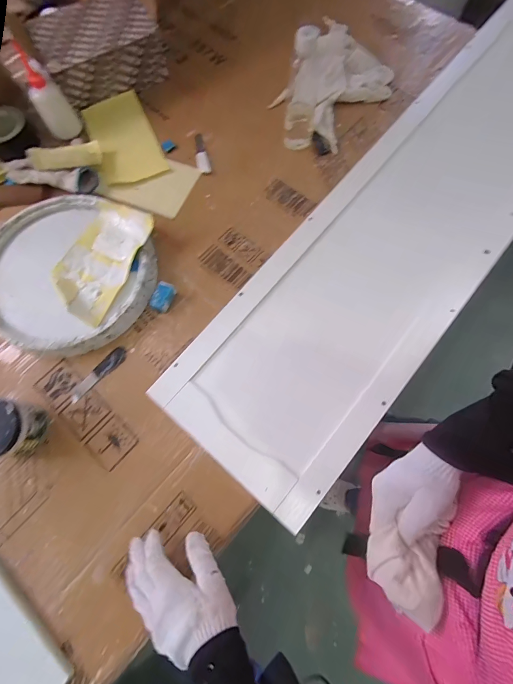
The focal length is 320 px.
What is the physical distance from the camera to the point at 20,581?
1.411 ft

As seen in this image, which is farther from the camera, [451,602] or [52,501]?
[52,501]

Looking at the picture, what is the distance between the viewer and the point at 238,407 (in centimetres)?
49.8

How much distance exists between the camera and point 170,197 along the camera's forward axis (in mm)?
612

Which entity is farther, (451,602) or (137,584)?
(137,584)

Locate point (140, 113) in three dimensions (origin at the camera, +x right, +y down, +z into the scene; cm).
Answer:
(-24.6, -48.5, 67.1)

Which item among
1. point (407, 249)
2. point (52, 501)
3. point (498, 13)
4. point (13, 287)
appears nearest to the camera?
point (52, 501)

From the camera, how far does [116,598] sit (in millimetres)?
431

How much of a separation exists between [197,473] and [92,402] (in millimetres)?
202

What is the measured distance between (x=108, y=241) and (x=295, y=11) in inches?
32.17

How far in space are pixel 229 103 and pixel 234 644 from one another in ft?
2.895

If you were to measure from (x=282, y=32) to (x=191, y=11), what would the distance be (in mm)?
278

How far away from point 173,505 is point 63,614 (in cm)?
18.5

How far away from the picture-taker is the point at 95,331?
0.506 m

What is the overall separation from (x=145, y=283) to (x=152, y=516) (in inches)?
14.13

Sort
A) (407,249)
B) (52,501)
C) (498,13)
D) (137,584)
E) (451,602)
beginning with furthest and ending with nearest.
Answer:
(498,13) → (407,249) → (52,501) → (137,584) → (451,602)

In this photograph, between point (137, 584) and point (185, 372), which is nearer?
point (137, 584)

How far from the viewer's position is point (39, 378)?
516 millimetres

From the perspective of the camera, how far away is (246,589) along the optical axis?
41.56 inches

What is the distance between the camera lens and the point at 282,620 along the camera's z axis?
1029 millimetres

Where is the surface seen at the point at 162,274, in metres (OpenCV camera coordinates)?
(-0.168, -0.119, 0.563)

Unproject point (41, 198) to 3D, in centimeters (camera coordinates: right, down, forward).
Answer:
(-40.8, -27.3, 59.8)

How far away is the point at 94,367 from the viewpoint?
524 millimetres
